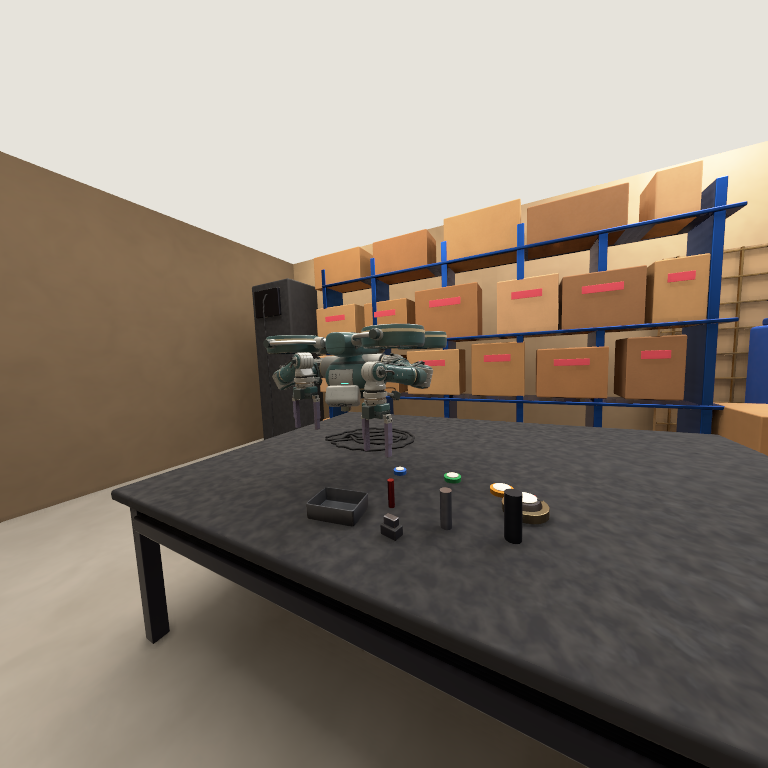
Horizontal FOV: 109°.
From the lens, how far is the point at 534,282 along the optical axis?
246.9 centimetres

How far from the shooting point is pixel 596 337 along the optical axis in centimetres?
230.7

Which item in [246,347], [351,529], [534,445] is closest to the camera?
[351,529]

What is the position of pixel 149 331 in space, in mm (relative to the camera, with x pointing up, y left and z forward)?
(635, 2835, 3336)

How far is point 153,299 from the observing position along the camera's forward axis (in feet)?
11.057

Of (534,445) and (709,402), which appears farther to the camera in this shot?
(709,402)

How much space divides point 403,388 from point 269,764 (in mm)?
2748

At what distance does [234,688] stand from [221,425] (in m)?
3.597

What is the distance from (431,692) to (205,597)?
50.01 inches

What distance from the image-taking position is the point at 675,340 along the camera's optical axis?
2.093 meters

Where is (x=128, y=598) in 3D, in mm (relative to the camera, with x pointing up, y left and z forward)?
(-1206, 1436, 1551)

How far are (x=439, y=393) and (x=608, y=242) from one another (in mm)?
1984

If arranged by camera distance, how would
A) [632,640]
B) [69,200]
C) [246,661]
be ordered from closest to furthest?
[632,640], [246,661], [69,200]

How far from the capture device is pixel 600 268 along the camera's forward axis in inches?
88.59

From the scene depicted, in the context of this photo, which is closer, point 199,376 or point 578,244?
point 578,244

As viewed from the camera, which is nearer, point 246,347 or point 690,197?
point 690,197

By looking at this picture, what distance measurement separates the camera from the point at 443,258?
2.810 meters

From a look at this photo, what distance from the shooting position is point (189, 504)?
1073 mm

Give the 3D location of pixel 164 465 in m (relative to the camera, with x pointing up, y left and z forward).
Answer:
(-1.029, 2.771, 3.484)

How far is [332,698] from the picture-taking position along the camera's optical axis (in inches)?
41.53

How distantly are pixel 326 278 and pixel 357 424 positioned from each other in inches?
83.32

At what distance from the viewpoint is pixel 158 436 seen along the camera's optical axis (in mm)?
3425

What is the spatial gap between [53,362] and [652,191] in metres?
5.422
